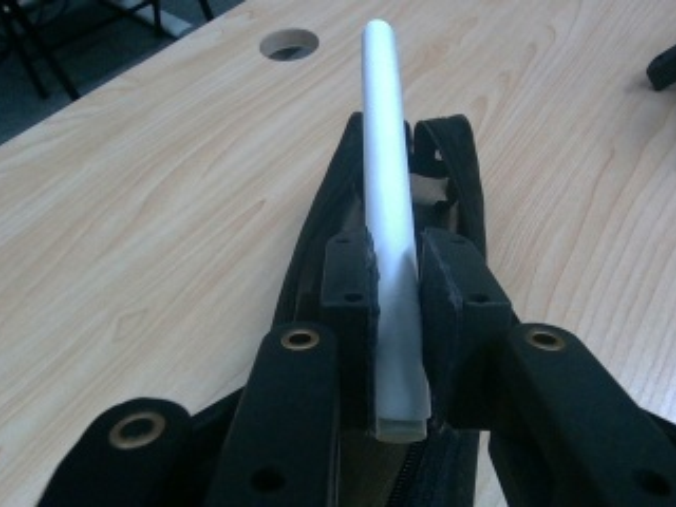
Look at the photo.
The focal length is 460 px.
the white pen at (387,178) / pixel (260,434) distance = 9 centimetres
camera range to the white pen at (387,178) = 13 centimetres
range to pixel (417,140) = 23 centimetres
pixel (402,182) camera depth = 13 centimetres
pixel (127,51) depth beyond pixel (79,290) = 123 centimetres
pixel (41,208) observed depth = 29 centimetres
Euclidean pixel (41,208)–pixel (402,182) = 26 centimetres
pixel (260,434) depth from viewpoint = 6 centimetres
